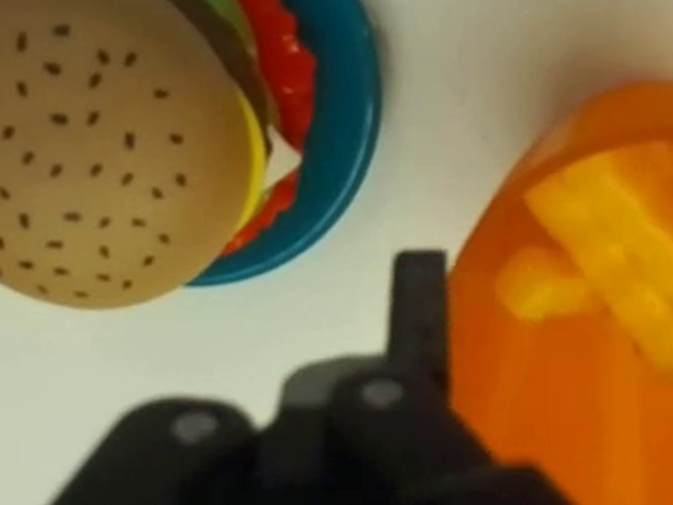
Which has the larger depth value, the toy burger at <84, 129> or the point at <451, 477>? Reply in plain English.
The toy burger at <84, 129>, I'd say.
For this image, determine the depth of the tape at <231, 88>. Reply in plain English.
No tape in view, so I can't say.
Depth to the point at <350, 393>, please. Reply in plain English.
I'd say 0.125m.
